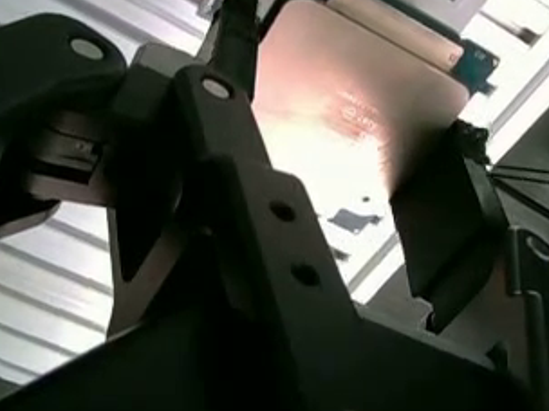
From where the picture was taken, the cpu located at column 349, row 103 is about 5.5 inches away.
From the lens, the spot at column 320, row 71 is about 5.4 inches away.
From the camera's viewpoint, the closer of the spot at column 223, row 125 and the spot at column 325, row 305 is the spot at column 325, row 305.
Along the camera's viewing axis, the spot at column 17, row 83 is 3.6 inches out.
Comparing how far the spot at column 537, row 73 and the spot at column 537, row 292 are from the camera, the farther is the spot at column 537, row 73.
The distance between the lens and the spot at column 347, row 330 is 2.9 inches.
